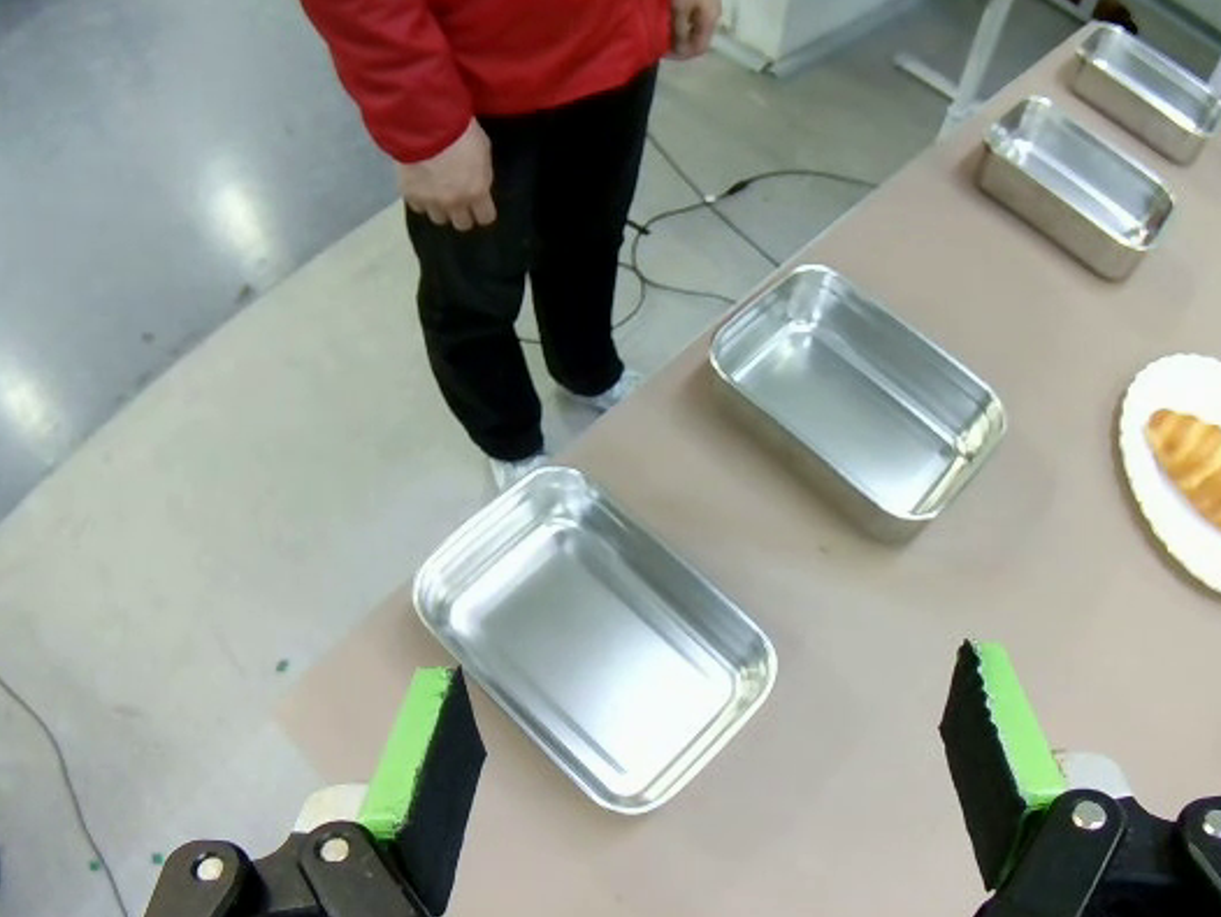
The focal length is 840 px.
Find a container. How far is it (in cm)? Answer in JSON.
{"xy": [871, 409], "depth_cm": 58.4}
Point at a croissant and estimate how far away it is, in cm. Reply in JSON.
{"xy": [1212, 467], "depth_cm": 53.2}
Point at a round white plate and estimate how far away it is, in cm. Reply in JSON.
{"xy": [1201, 386], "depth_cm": 60.4}
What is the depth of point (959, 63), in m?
2.263
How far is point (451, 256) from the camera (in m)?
0.971
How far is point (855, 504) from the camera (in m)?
0.510
